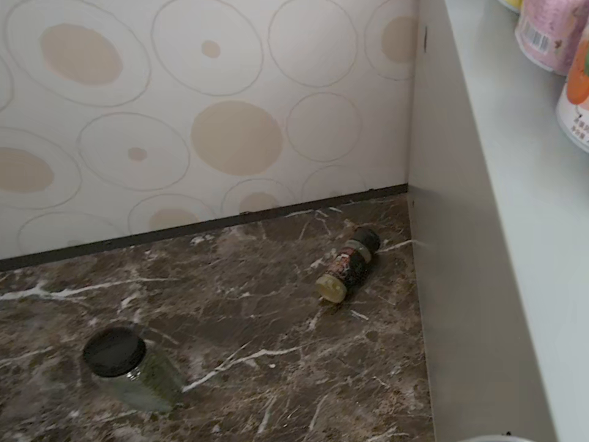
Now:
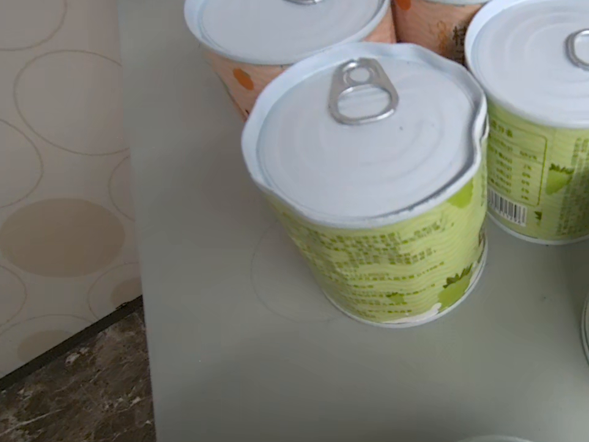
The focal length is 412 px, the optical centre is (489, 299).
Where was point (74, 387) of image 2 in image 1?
[194, 265]
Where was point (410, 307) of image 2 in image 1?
out of view
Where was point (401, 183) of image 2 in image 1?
out of view
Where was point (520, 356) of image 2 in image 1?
out of view
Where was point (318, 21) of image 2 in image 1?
out of view
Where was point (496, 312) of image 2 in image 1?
out of view
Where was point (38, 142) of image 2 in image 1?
[268, 56]
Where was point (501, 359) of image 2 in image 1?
out of view
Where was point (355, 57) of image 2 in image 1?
out of view
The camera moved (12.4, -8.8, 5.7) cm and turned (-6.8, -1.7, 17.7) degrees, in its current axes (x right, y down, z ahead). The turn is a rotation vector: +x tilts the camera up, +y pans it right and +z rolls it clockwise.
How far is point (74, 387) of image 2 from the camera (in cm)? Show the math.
In image 1: (194, 265)
Lens distortion: small
Corrected for the turn = (194, 265) rotated by (6.8, 1.7, -17.7) degrees = (207, 306)
Parallax in x = 207 - 74 = 133 px
Pixels from centre = 207 - 489 = -282 px
Depth = (focal length * move right - pixels from centre * move ahead) / parallax = (412 * 12.4 - (-282) * 5.7) / 133 = (5108.8 - (-1607.4)) / 133 = 6716.2 / 133 = 50.5 cm
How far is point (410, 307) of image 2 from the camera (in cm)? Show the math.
In image 1: out of view, so can't triangulate
Estimated depth ~ 15.4 cm
